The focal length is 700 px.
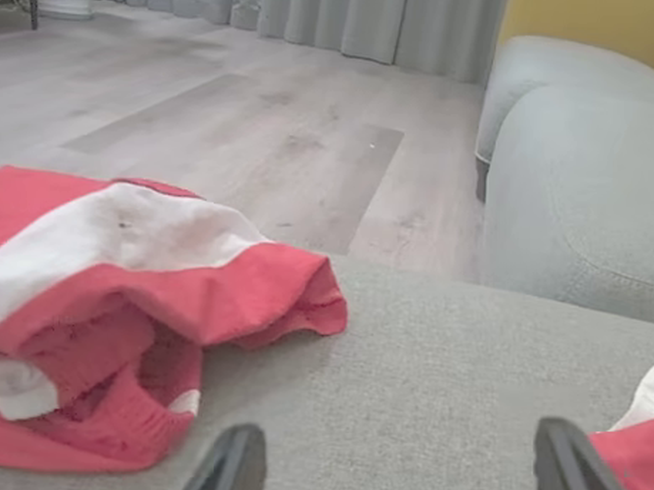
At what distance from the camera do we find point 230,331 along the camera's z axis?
29.9 cm

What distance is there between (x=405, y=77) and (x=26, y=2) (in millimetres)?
1675

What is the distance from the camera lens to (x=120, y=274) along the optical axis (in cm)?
23.6

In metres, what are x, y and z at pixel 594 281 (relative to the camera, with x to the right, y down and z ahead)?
(0.262, 0.034, 0.668)

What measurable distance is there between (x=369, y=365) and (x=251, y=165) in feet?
5.200

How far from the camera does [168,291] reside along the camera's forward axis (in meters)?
0.267

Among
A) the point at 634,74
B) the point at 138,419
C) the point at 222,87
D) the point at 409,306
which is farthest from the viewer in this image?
the point at 222,87

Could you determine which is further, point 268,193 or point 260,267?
point 268,193

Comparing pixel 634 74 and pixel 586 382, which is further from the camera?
pixel 634 74

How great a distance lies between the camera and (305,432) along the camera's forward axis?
28.8 centimetres

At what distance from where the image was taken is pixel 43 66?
2.492m

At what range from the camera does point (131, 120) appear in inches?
81.35

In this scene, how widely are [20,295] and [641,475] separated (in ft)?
0.744

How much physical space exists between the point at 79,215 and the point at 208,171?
157.2 centimetres

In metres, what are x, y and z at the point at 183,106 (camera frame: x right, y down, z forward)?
(-0.438, -0.416, 2.318)

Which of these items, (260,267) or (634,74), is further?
(634,74)

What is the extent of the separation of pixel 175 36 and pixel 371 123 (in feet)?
4.266

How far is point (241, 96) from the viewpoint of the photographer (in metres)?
2.575

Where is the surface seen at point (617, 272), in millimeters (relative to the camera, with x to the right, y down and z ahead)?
(284, 25, 665)

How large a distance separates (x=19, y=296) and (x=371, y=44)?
3.873m

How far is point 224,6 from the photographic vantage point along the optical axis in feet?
13.130

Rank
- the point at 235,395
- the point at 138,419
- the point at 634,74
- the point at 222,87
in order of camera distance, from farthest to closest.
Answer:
1. the point at 222,87
2. the point at 634,74
3. the point at 235,395
4. the point at 138,419

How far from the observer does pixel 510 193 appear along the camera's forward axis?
43.15 inches
